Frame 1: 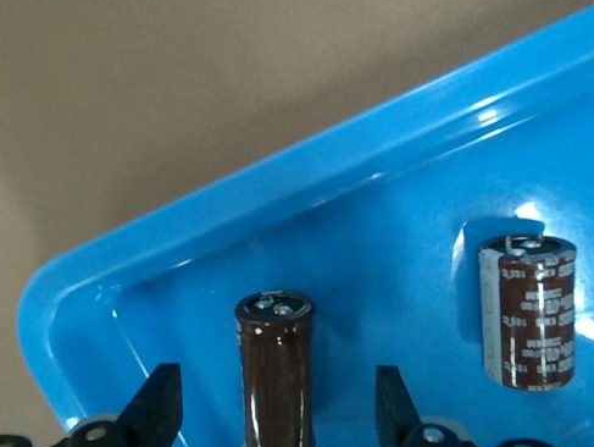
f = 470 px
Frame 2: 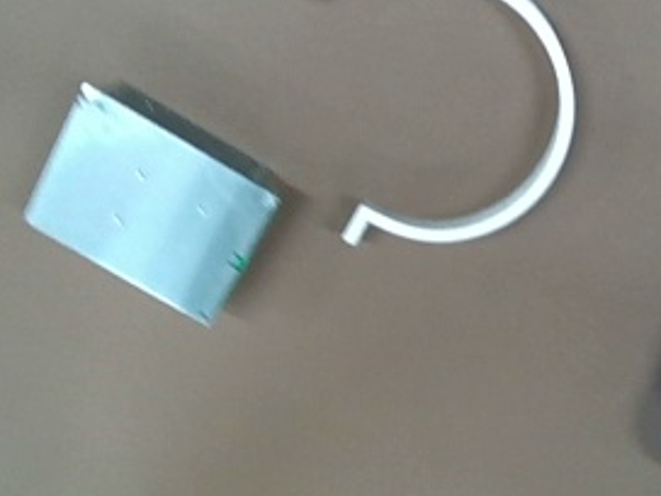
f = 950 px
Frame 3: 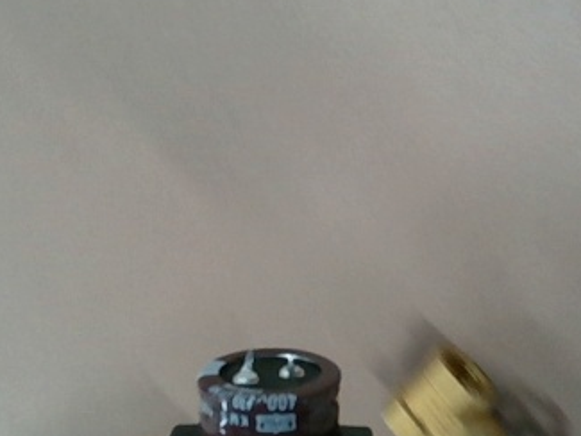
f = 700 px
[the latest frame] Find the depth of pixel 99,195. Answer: Close to 0.31 m.
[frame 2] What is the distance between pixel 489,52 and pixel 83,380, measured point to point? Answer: The distance is about 0.35 m.
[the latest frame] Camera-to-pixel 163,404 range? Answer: About 0.32 m.
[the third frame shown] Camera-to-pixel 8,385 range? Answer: It's 0.36 m away.
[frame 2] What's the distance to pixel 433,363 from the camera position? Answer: I'd say 0.62 m.
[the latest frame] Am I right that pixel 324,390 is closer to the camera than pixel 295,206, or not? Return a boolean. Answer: true
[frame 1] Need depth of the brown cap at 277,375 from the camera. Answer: Estimated at 0.17 m.
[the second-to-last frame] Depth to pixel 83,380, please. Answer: Approximately 0.67 m.
